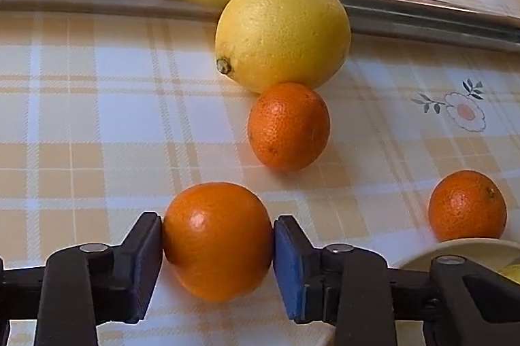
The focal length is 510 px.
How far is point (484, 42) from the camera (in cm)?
31.1
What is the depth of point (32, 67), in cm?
21.2
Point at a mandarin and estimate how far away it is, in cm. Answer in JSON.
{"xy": [218, 240], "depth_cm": 13.6}
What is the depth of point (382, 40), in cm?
29.6
